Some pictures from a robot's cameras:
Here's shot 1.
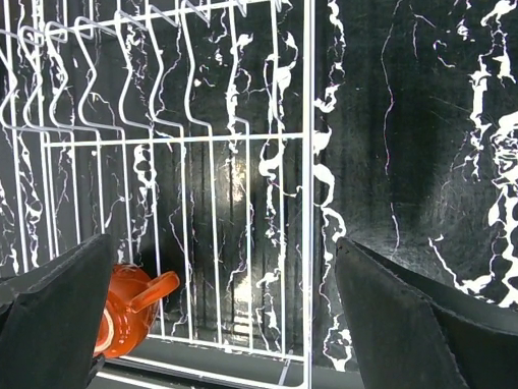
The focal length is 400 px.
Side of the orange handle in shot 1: left.
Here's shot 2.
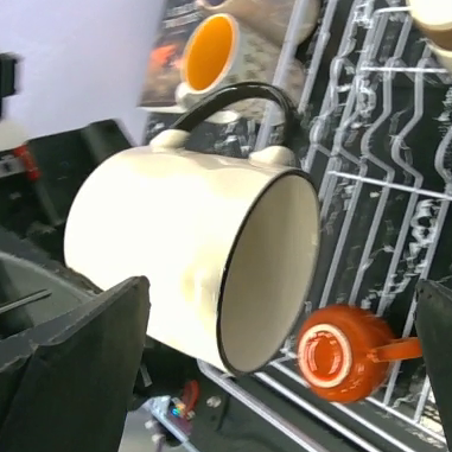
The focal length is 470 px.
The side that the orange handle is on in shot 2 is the right.
